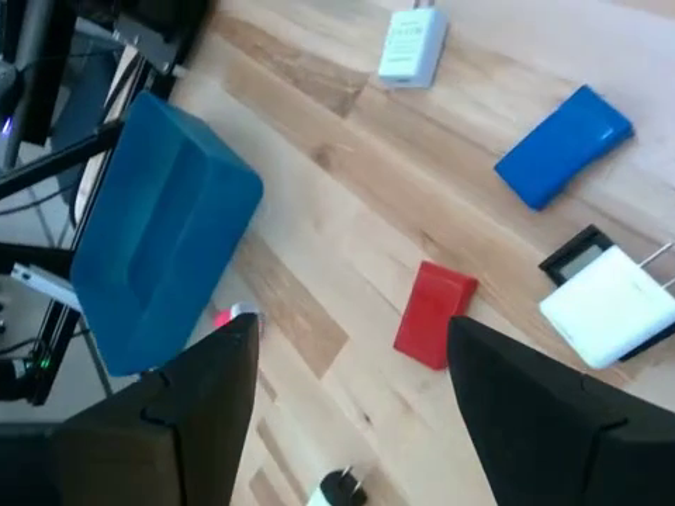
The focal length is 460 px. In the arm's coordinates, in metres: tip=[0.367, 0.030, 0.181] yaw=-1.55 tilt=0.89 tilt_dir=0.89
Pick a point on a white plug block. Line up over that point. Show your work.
White plug block: at (613, 304)
Spot straight below the gripper: (552, 333)
Offset right in the image ≈ 0.026 m
Offset up in the image ≈ 0.012 m
Image right, in the arm's axes = (cos(yaw), sin(yaw)) = (cos(-1.55), sin(-1.55)) = (0.021, -1.000)
Image up, in the arm's axes = (-sin(yaw), cos(yaw)) = (1.000, 0.021)
Move = offset right * image right + offset up * image up = 0.026 * (0.021, -1.000) + 0.012 * (1.000, 0.021) = (0.013, -0.026) m
Target = tip + move = (0.367, 0.030) + (0.013, -0.026) = (0.380, 0.004) m
Length of the move = sqrt(0.013^2 + (-0.026)^2) = 0.029 m
Lined up before moving (within 0.02 m)? 0.029 >= 0.02, so no
